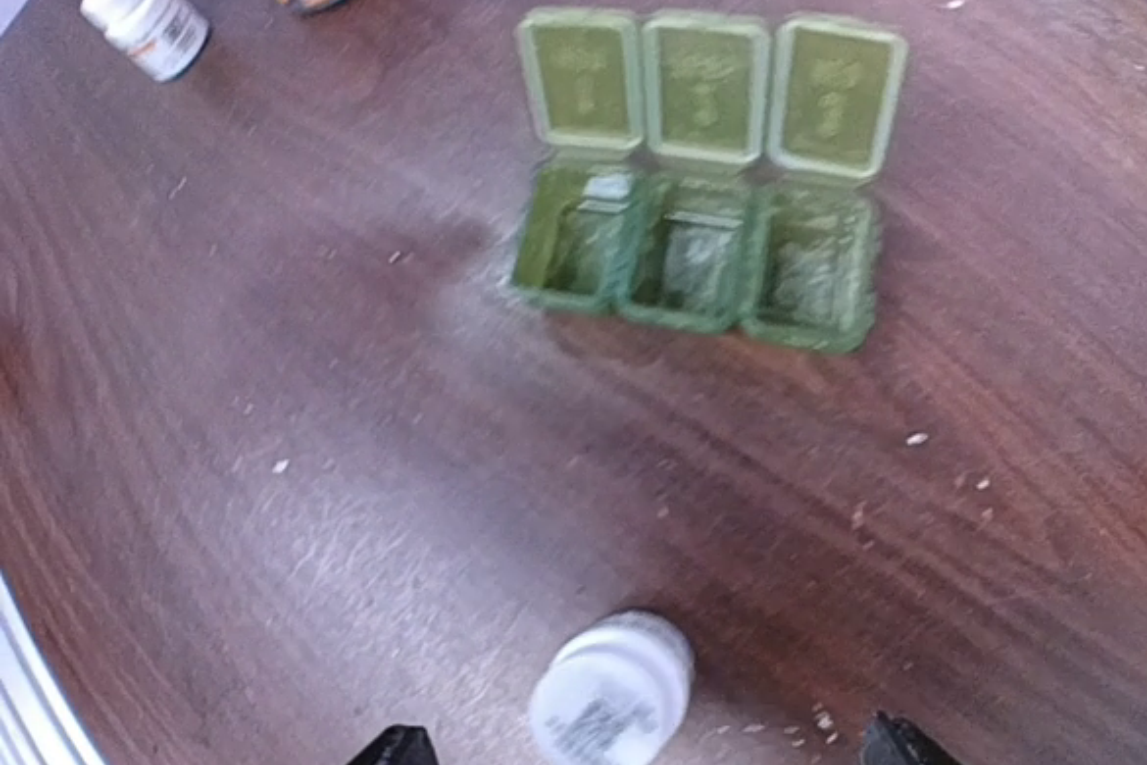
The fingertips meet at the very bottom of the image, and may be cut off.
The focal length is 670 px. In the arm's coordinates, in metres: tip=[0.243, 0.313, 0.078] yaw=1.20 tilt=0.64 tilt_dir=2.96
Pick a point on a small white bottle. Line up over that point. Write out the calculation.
Small white bottle: pixel (132, 4)
Spot straight below the gripper: (661, 735)
Gap right in the picture ~ -0.211 m
Gap up in the picture ~ 0.239 m
Picture right, in the arm's axes = (cos(yaw), sin(yaw)) = (cos(1.20), sin(1.20)) = (0.362, 0.932)
Picture up, in the arm's axes = (-sin(yaw), cos(yaw)) = (-0.932, 0.362)
Move = gap right * picture right + gap up * picture up = -0.211 * (0.362, 0.932) + 0.239 * (-0.932, 0.362) = (-0.299, -0.110) m
Target = tip + move = (0.243, 0.313) + (-0.299, -0.110) = (-0.056, 0.203) m
Distance to move = sqrt((-0.299)**2 + (-0.110)**2) = 0.319 m
Lined up before moving (within 0.02 m)? 0.319 >= 0.02, so no
